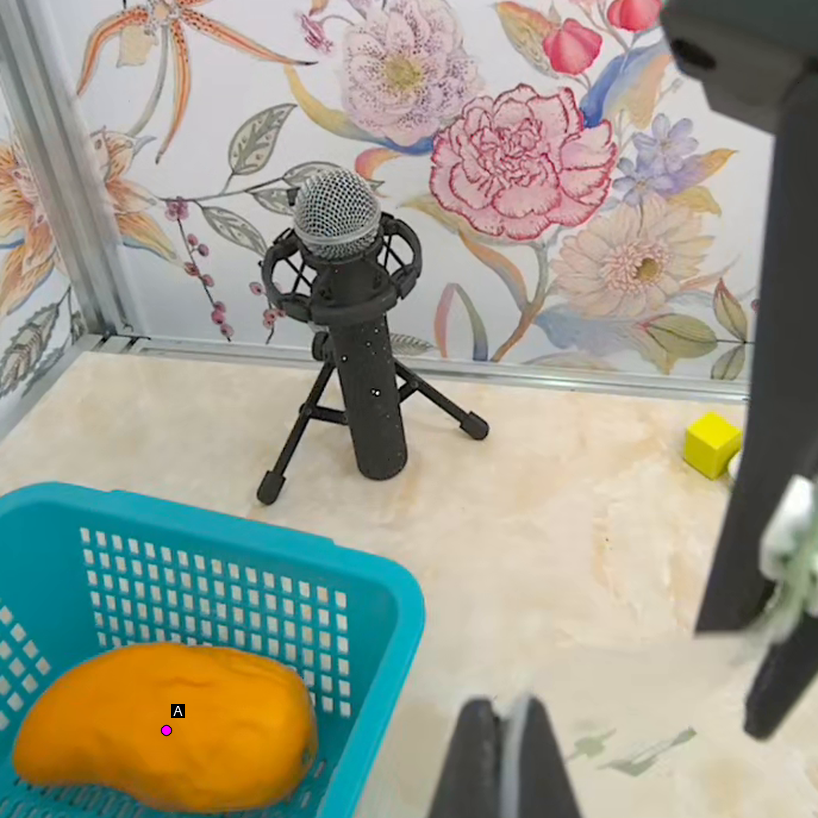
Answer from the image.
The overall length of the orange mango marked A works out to 15.2 cm.
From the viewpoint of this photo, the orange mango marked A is 38.5 cm away.
